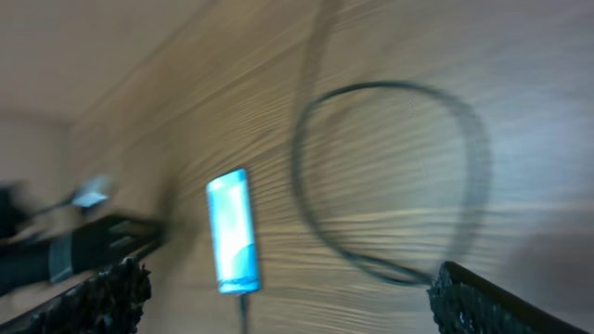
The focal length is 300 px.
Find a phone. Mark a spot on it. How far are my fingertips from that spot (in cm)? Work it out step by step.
Where the fingertips would meet: at (293, 276), depth ≈ 9.5 cm
Phone: at (227, 191), depth ≈ 41.5 cm
Forward = object depth - fingertip depth = 41.5 - 9.5 = 32.0 cm
Right of the fingertips ≈ -9.1 cm
Down from the fingertips ≈ 0.1 cm
Straight-line distance = √(forward² + right² + down²) = √(32.0² + (-9.1)² + 0.1²) = 33.3 cm
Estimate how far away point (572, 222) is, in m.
0.202
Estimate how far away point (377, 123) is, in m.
0.295
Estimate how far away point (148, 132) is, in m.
0.596
